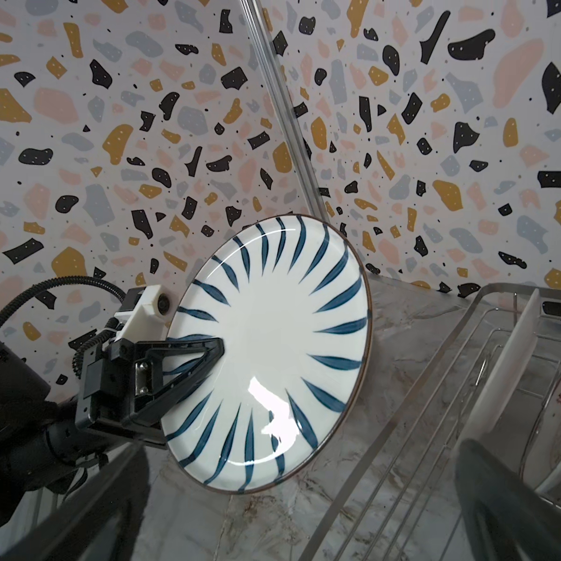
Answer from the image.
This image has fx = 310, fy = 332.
> How far is the fingertip position from the rack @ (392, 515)? (in millimetres)
About 328 mm
> What distance along the pointing axis separates the jaws from the plate @ (277, 295)? (in millimetres)
About 167 mm
> Is the plate @ (277, 295) on the left or right of the gripper as seen in the photo?
Left
